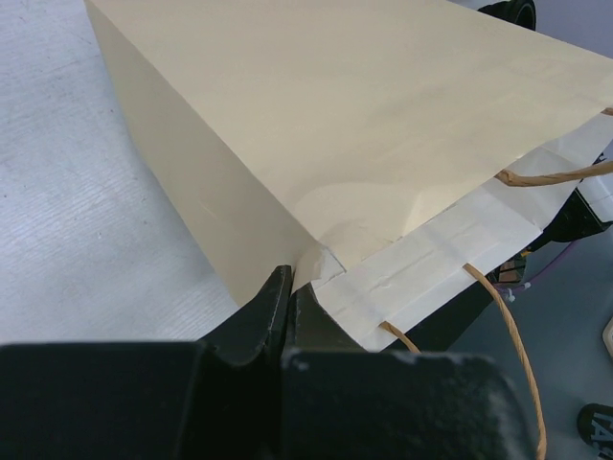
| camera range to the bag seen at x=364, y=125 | 0.141 meters |
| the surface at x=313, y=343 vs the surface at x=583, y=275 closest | The surface at x=313, y=343 |
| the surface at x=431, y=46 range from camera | 0.177 meters |
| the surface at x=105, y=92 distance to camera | 0.321 meters |
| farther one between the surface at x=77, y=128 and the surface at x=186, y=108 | The surface at x=77, y=128 |
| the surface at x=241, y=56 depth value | 0.169 meters |
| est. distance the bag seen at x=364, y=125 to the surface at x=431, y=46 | 0.071 meters |
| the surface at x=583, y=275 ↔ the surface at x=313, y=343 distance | 0.718 meters |
